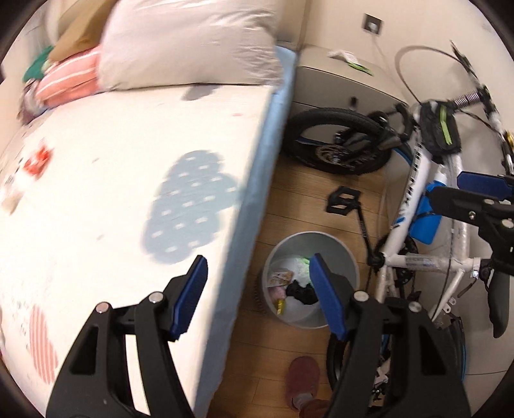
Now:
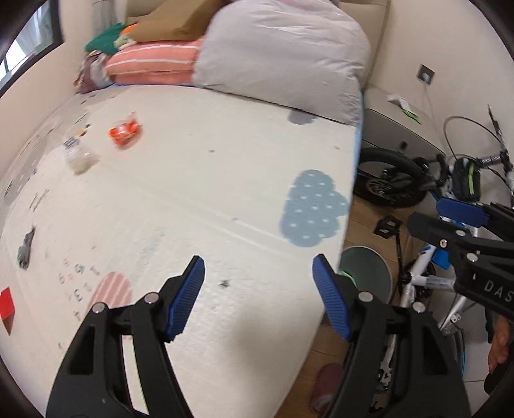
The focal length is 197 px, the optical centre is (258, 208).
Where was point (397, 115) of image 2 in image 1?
[341, 69]
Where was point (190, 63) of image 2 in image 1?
[92, 70]
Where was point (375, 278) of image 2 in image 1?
[338, 264]
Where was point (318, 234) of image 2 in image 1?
[188, 242]
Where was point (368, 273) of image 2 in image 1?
[329, 259]
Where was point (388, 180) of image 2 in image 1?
[341, 144]
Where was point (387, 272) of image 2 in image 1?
[349, 258]
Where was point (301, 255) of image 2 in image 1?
[165, 275]
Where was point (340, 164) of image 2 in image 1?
[237, 134]
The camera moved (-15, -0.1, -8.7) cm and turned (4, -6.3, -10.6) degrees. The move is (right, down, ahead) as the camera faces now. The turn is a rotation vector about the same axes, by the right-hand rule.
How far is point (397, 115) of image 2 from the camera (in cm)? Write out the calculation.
In image 1: (341, 69)
Lens distortion: too large to triangulate
Depth by eye: about 60.5 cm
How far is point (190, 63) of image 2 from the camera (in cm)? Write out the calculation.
In image 1: (92, 70)
Lens distortion: too large to triangulate
Depth by eye: about 47.0 cm
